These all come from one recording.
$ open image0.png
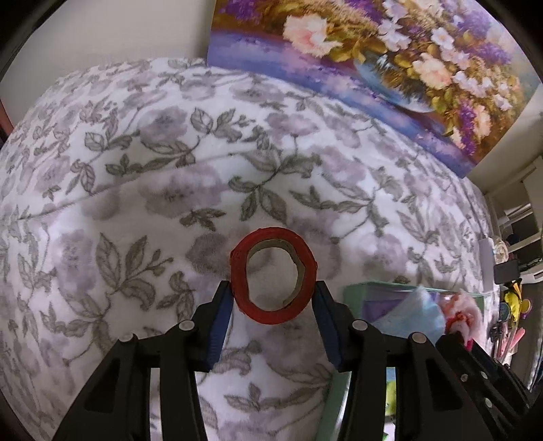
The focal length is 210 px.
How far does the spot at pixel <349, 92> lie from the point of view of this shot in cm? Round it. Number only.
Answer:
27
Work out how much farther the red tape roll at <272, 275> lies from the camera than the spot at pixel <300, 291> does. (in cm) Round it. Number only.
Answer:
6
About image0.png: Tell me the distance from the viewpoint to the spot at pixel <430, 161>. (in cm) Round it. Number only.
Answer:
30
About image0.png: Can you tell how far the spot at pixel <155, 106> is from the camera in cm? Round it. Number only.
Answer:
21
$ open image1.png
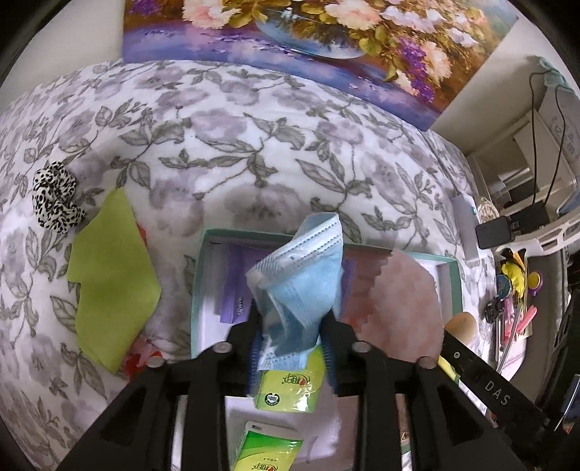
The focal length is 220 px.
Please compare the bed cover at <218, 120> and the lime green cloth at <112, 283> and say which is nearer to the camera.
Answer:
lime green cloth
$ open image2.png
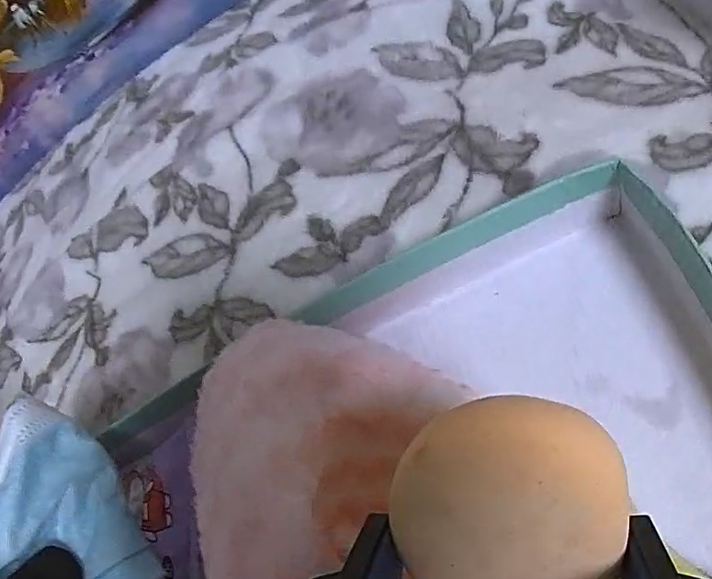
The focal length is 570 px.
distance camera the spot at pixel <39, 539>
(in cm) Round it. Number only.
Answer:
16
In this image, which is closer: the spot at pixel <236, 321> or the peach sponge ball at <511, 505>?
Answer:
peach sponge ball at <511, 505>
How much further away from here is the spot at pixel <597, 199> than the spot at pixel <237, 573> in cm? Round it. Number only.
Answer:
4
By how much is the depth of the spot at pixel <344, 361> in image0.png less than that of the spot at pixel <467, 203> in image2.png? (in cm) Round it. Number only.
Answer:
15
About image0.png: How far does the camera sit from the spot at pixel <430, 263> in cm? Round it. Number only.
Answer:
22
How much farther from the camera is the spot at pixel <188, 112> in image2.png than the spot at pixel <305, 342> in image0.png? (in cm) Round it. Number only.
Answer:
17
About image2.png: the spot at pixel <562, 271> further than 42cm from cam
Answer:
no
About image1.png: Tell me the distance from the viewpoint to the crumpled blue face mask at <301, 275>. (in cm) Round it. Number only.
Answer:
10
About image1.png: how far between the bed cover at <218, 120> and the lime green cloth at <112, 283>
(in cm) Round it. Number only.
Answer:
19
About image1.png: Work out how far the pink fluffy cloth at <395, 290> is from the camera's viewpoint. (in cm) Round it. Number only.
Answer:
16
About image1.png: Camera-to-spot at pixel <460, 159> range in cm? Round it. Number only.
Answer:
39
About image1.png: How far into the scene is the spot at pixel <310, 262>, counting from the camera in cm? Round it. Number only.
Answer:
11
